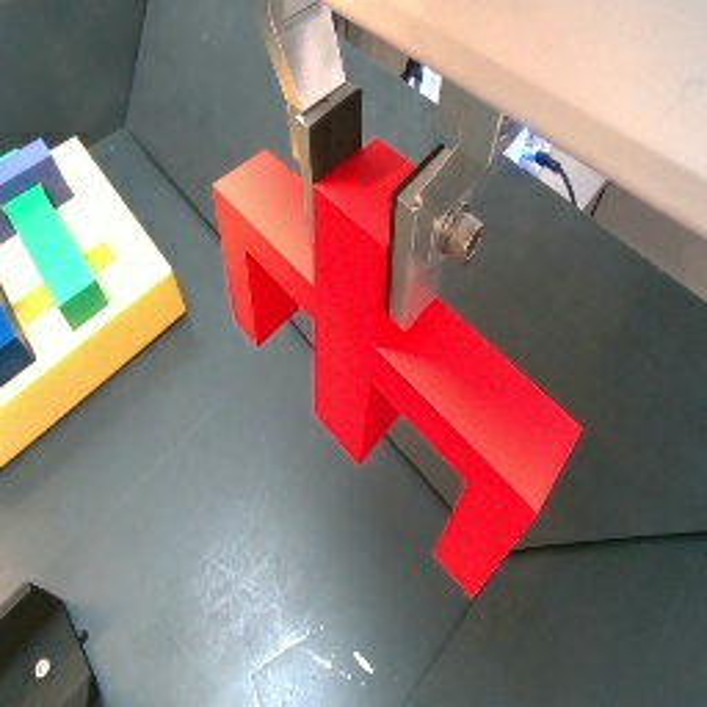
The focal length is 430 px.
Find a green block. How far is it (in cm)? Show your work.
Position in the image: (70, 280)
Edges: (21, 197), (90, 317)
Size in pixels = sqrt((90 - 21)^2 + (317 - 197)^2) = 138 px
Actual size ≈ 13.4 cm
Depth = focal length * actual size / size in pixels = 430 * 13.4 / 138 = 41.8 cm
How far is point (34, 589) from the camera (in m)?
0.312
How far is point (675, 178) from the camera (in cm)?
6.0
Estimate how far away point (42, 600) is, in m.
0.323
